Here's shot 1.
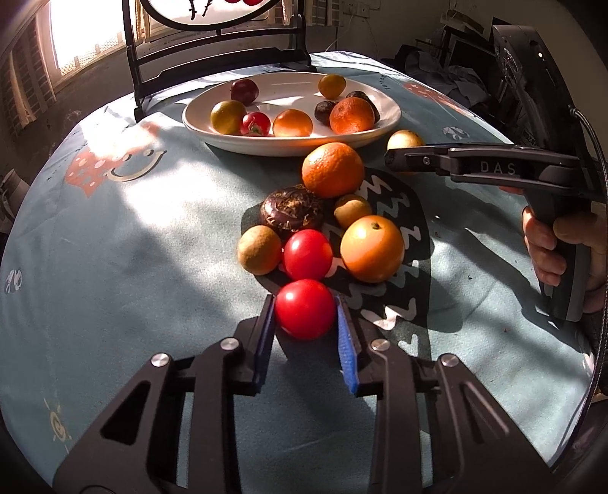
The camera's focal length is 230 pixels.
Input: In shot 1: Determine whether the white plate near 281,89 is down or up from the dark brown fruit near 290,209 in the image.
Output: up
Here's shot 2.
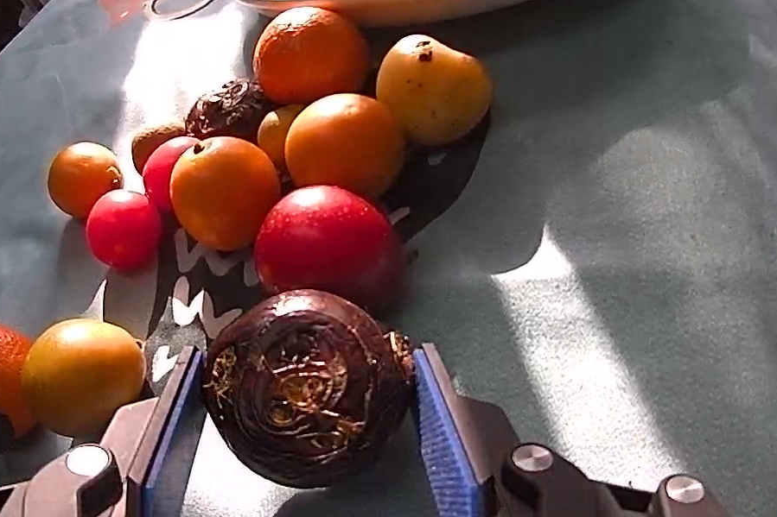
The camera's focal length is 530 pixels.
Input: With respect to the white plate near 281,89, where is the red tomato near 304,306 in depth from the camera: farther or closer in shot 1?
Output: closer
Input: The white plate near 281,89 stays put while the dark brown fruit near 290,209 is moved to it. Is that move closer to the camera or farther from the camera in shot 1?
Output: farther
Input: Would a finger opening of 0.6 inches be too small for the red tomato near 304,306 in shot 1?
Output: Yes.
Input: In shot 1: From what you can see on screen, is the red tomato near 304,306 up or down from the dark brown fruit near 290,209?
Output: down
